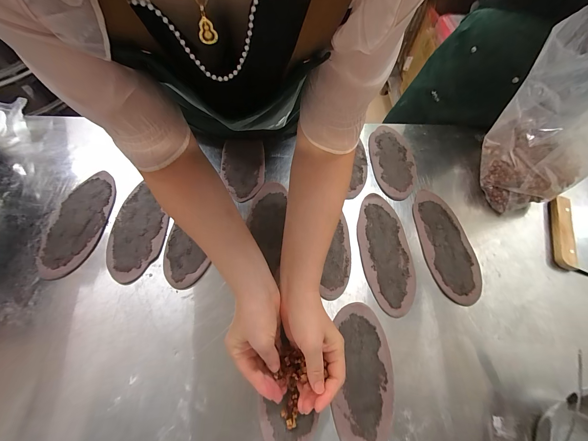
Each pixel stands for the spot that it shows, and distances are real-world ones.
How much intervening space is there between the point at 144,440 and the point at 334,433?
23.8cm

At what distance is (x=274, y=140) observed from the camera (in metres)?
0.548

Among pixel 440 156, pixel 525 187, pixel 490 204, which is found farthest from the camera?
pixel 440 156

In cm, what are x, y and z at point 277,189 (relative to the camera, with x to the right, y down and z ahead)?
(-3.1, -5.9, 49.0)

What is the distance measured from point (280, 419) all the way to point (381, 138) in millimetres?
540

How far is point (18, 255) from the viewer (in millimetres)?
411

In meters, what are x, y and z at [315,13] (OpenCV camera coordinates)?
(0.017, -0.170, 0.209)

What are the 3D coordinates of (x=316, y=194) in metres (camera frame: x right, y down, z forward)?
(0.030, -0.033, 0.332)

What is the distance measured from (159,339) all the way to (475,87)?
750 millimetres

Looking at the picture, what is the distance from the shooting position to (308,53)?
0.238m

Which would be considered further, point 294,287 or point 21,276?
point 21,276

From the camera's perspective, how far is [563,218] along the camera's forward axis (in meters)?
0.482

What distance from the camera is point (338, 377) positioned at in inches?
11.76

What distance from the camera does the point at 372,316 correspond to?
15.44 inches

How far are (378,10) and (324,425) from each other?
449 millimetres

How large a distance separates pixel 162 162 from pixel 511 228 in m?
0.609

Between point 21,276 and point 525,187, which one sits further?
point 525,187

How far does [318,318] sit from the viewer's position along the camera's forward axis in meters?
0.307

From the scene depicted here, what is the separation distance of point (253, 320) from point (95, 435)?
25.2 cm

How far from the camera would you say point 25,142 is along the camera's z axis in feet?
1.684

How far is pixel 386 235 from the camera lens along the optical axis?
457mm

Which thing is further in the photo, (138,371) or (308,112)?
(138,371)

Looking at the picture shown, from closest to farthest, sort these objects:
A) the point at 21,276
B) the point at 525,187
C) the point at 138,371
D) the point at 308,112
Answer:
the point at 308,112 → the point at 138,371 → the point at 21,276 → the point at 525,187
